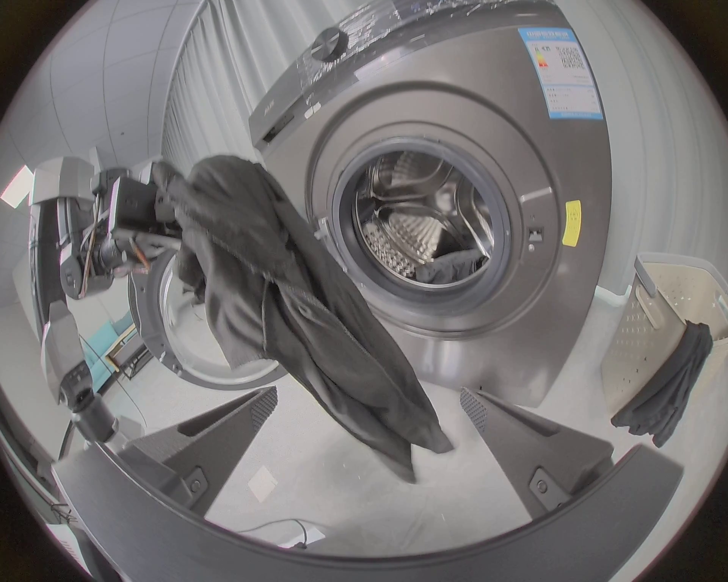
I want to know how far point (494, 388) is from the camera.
38.6 cm
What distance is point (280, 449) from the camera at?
43.4 cm
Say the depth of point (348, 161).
28.6 cm
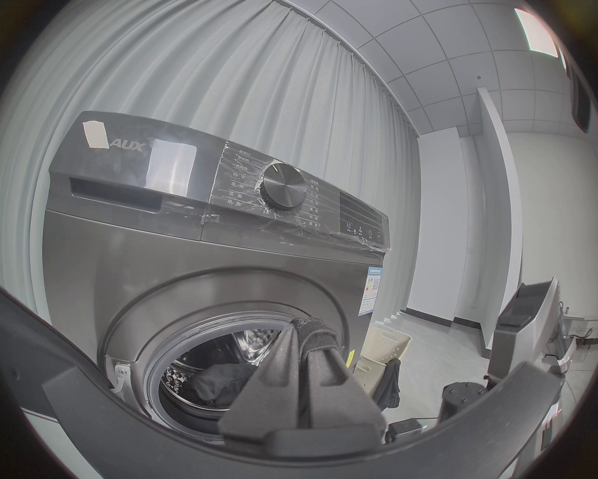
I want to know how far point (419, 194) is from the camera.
203.3 cm
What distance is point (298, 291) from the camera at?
23.9 cm
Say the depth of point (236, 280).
18.9 cm
